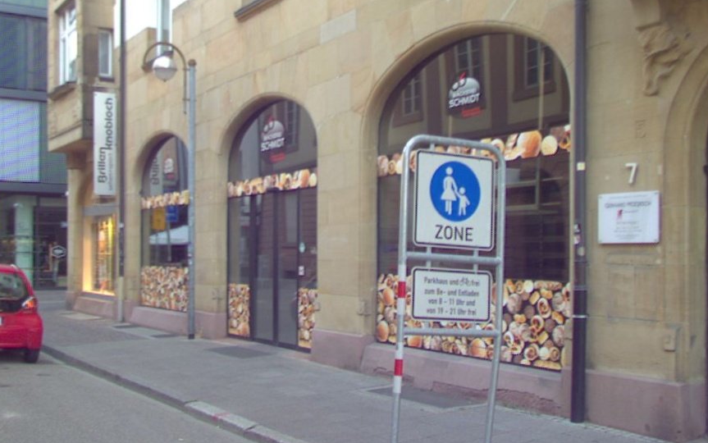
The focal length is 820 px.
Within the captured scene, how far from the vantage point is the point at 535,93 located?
1214 centimetres

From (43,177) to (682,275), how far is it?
2900 cm

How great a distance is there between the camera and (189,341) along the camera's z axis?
13411 mm

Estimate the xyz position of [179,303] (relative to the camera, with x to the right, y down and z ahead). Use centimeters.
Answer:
(-330, 150, 1506)

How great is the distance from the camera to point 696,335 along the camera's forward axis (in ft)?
21.8

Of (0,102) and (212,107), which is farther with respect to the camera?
(0,102)

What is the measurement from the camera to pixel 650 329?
6.78 meters

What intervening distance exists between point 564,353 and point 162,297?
9886mm

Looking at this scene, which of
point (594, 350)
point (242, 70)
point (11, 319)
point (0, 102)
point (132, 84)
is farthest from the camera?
point (0, 102)

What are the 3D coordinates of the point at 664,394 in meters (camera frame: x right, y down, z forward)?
(2.37, 1.30, 6.69)

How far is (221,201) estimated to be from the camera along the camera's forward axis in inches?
525

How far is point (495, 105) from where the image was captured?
531 centimetres

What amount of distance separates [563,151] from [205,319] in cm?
752

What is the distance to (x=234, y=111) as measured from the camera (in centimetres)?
1277

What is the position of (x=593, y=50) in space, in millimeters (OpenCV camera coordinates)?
(1988, -1403, 7316)

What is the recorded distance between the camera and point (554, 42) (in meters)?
7.66

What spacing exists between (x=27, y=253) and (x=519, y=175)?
97.6 feet

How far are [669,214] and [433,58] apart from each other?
395 cm

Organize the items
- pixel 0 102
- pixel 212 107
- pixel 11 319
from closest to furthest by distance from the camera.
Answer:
pixel 11 319 < pixel 212 107 < pixel 0 102

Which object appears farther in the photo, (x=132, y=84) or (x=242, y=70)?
(x=132, y=84)

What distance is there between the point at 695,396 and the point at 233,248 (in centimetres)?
831

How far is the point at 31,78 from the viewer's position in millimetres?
31756

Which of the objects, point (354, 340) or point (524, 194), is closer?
point (524, 194)
